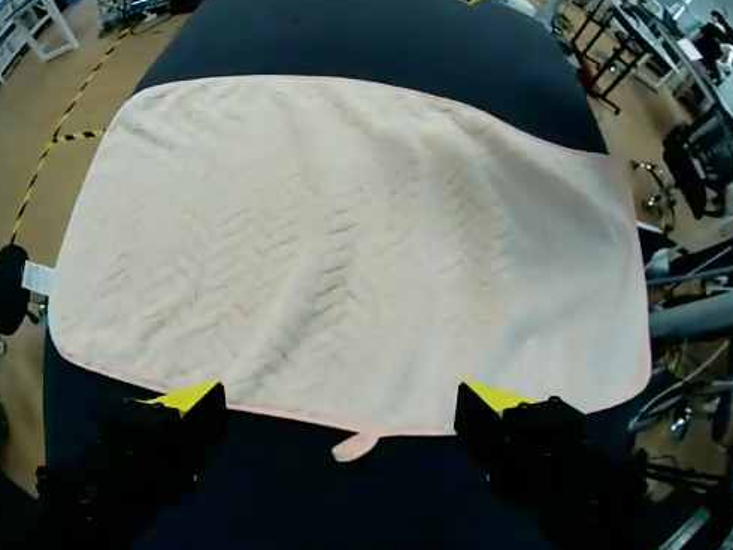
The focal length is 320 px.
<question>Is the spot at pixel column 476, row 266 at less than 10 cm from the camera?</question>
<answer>Nope.</answer>
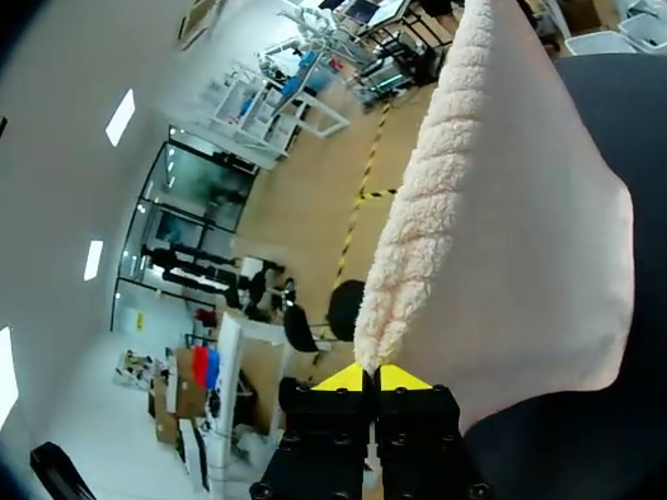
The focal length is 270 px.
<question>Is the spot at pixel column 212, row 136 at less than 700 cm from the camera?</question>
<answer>Yep.</answer>
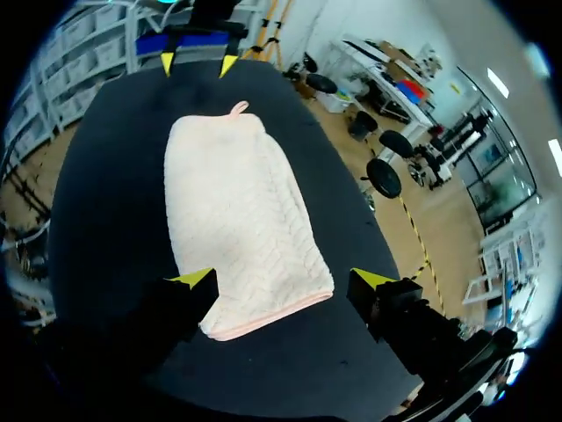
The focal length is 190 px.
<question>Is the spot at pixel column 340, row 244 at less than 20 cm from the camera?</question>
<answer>Nope.</answer>
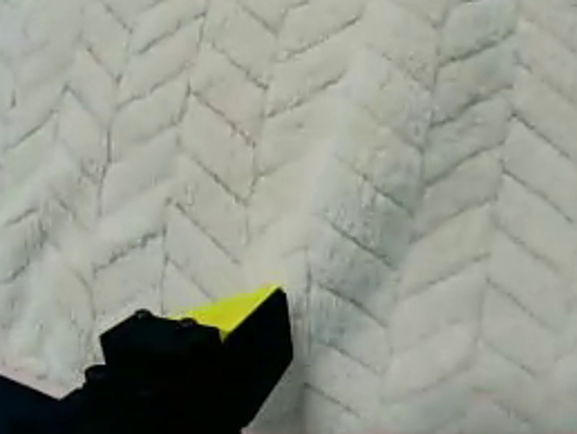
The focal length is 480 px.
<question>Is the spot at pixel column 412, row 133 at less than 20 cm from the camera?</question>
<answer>Yep.</answer>
